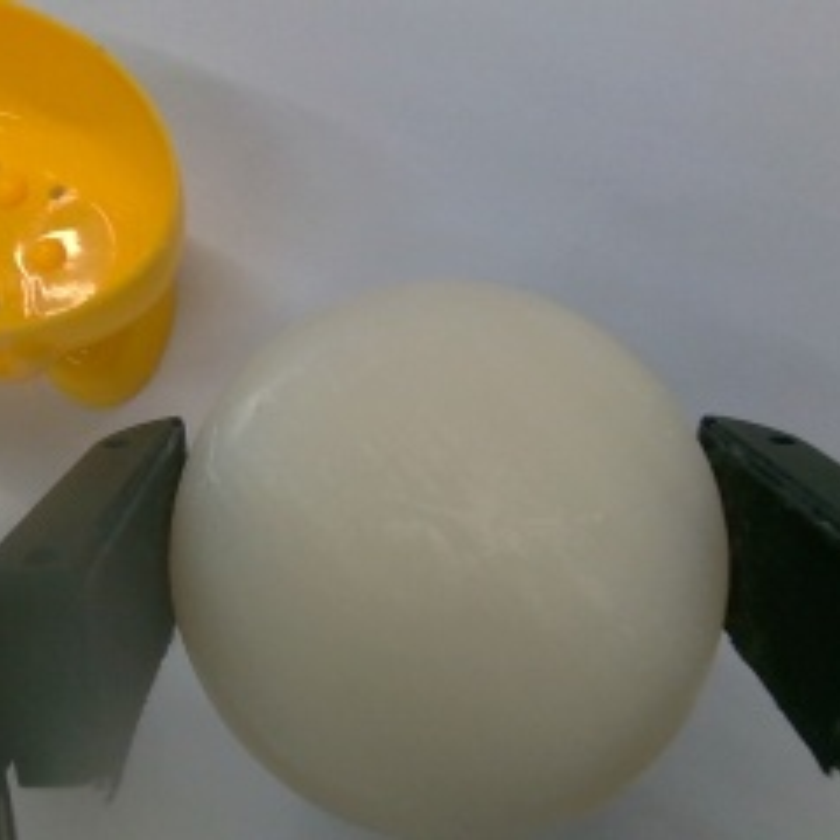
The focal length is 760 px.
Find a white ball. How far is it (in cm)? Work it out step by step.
Position in the image: (449, 523)
Endpoints: (173, 560), (726, 560)
Apparent size = 726 - 173 = 553 px
Actual size ~ 6.1 cm
Depth = focal length * actual size / apparent size = 760 * 6.1 / 553 = 8.4 cm
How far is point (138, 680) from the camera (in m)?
0.078
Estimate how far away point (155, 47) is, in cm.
22.6
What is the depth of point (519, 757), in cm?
7.6
